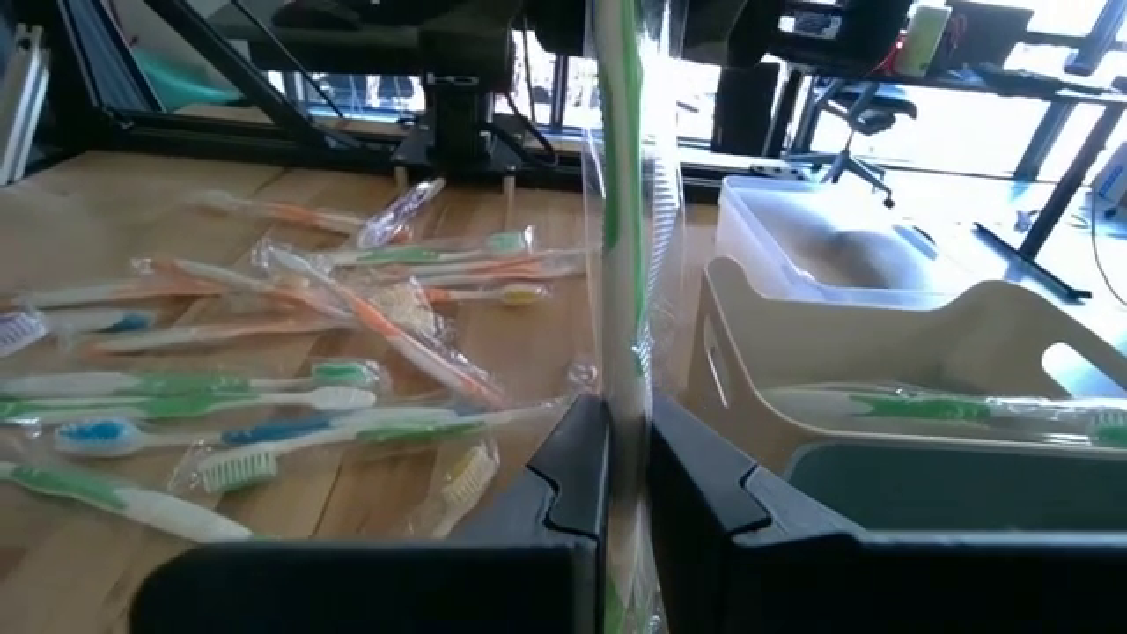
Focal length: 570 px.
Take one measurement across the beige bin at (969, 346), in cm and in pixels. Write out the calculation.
True size: about 19.4 cm
Opposite edges: (692, 360), (1067, 393)
Apparent size = sqrt((1067 - 692)^2 + (393 - 360)^2) = 376 px
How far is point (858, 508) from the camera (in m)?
0.212
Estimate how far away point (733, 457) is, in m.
0.078
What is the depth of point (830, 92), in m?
3.075
